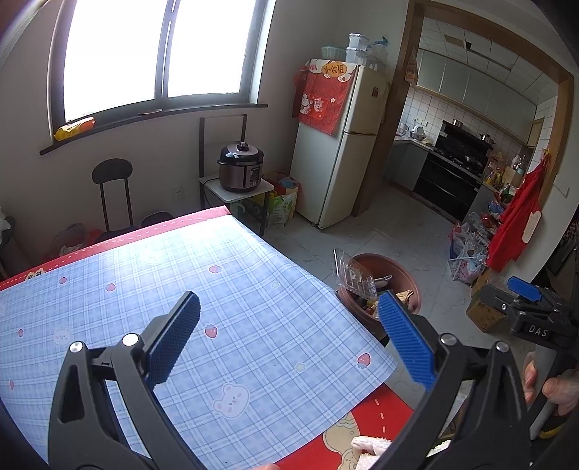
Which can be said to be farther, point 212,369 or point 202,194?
point 202,194

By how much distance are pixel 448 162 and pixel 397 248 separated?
1692mm

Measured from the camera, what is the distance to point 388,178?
3049 millimetres

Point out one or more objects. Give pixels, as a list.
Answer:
- red cloth (362, 430)

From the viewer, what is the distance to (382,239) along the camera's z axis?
2.02 meters

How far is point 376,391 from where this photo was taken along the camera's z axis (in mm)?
315

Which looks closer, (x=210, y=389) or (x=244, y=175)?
(x=210, y=389)

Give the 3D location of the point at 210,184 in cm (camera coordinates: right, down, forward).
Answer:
(-53.8, -32.2, 141.7)

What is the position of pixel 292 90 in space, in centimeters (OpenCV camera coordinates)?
(2.2, -116.0, 156.9)

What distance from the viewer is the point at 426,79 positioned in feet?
7.49

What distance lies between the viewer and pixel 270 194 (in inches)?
67.08

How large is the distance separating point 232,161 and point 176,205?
58.8 centimetres

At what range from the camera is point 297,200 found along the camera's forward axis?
2.00 meters

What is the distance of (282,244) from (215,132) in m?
0.98

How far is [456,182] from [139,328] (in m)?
3.46

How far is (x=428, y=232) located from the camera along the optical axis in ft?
7.50

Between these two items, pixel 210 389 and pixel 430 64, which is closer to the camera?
pixel 210 389

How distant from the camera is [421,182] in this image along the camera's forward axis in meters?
2.85
